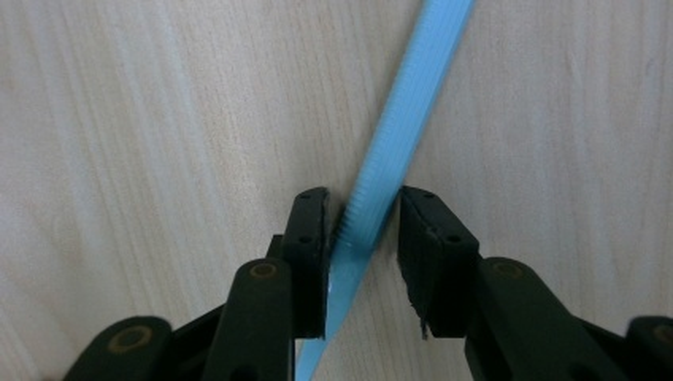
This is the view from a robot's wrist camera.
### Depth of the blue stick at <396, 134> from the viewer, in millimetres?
about 97 millimeters

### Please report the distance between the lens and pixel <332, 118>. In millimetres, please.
about 101 millimeters

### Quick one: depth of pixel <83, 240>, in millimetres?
about 108 millimeters

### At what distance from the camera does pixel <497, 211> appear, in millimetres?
about 107 millimeters

